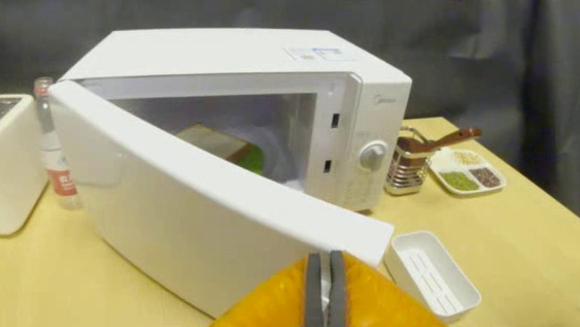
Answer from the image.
1. What's the distance to point (287,309) from the camera position? I need it in cm. Format: JSON
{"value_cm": 10.6}
2. Where along the depth axis is point (245,38), counting from the camera? I need it in cm. Format: JSON
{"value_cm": 50.9}
3. Which is farther out, point (315,248) or point (276,132)? Format: JSON
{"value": "point (276,132)"}
4. Is point (493,311) at less than 20 cm from the camera? Format: JSON
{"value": false}
5. What's the distance from my viewpoint to point (356,102)? I need it in cm. Format: JSON
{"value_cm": 40.7}
